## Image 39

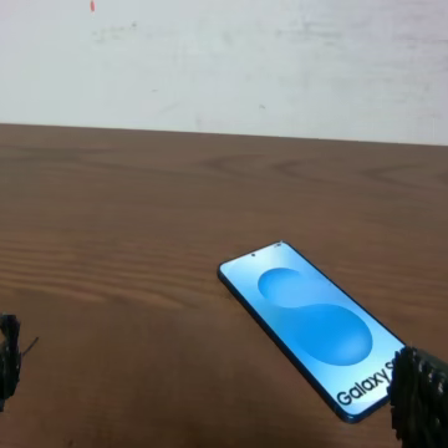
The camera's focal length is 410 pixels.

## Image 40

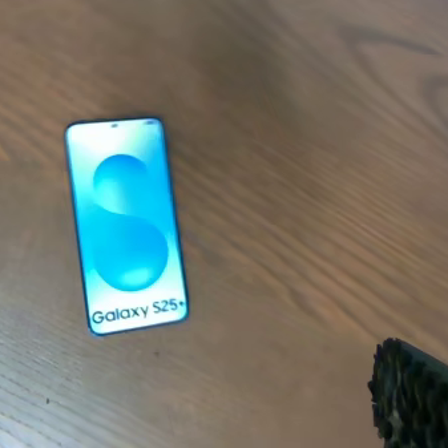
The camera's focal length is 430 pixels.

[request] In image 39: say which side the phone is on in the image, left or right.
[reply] Right
